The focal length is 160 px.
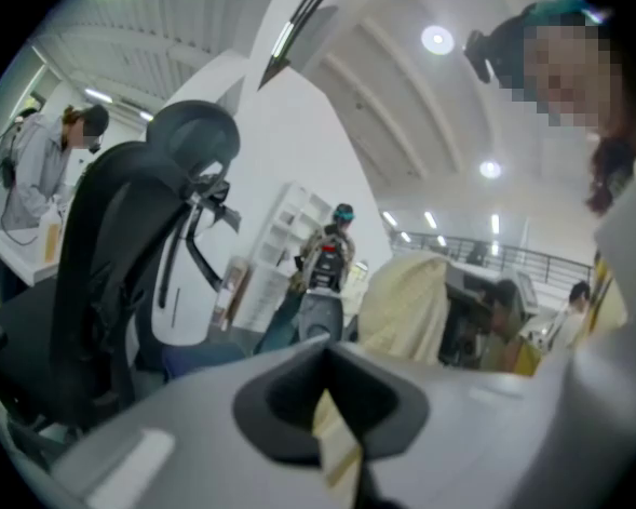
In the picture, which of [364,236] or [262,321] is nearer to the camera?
[262,321]

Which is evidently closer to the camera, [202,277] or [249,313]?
[202,277]

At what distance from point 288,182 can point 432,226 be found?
5051 millimetres

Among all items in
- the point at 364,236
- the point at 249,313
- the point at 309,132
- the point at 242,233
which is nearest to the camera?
the point at 249,313

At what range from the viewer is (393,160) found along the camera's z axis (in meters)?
5.246

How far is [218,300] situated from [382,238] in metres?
3.198

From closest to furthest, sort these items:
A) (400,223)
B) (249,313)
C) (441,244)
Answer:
(249,313) < (441,244) < (400,223)

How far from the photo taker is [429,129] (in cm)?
377.9

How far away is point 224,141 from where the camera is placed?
0.314 metres

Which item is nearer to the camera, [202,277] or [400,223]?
[202,277]

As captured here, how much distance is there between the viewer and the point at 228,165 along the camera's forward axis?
0.362 m

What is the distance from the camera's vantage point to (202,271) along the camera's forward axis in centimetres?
76.3

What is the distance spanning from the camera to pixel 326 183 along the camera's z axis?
8.282ft

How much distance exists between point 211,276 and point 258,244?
122.7cm

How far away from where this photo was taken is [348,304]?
2.838 metres

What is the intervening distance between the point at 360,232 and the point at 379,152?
4.291 m

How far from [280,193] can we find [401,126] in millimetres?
5031

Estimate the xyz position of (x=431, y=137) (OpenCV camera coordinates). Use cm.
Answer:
(359.4, -382.5, 396.8)

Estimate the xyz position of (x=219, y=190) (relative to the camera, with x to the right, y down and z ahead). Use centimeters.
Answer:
(-51.1, -33.5, 75.4)

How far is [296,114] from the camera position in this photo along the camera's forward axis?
2099 mm

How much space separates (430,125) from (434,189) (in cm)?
216.5

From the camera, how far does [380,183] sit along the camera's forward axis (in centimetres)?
614.1

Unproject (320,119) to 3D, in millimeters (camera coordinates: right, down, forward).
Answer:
(19, -2269, 2306)
